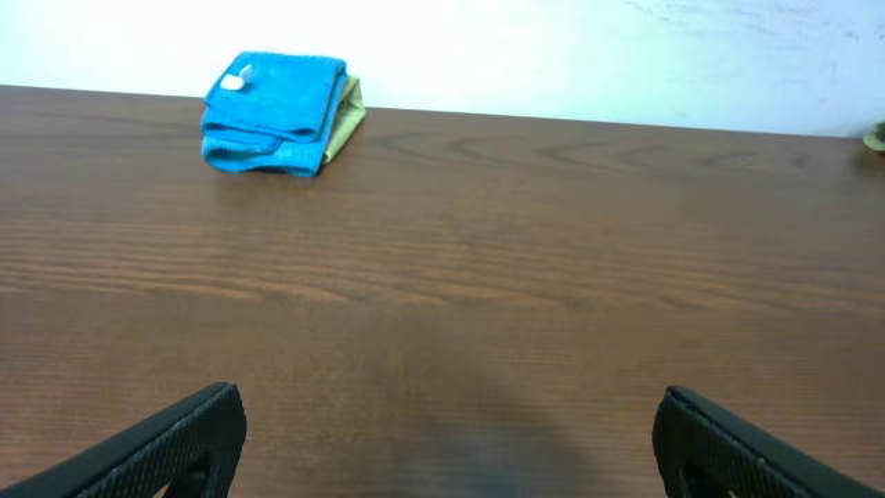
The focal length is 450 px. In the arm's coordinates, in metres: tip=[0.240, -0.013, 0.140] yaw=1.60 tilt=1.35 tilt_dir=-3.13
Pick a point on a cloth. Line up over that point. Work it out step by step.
Cloth: at (268, 125)
Where the gripper would land: below the image
Offset right in the image ≈ -0.164 m
Offset up in the image ≈ 0.359 m
Image right, in the arm's axes = (cos(yaw), sin(yaw)) = (cos(1.60), sin(1.60)) = (-0.029, 1.000)
Image up, in the arm's axes = (-sin(yaw), cos(yaw)) = (-1.000, -0.029)
Move = offset right · image right + offset up · image up = -0.164 · (-0.029, 1.000) + 0.359 · (-1.000, -0.029) = (-0.354, -0.174) m
Goal = tip + move = (0.240, -0.013) + (-0.354, -0.174) = (-0.114, -0.187) m
Distance to move = √((-0.354)² + (-0.174)²) = 0.394 m
Lined up to begin with (within 0.02 m)? 0.394 ≥ 0.02, so no
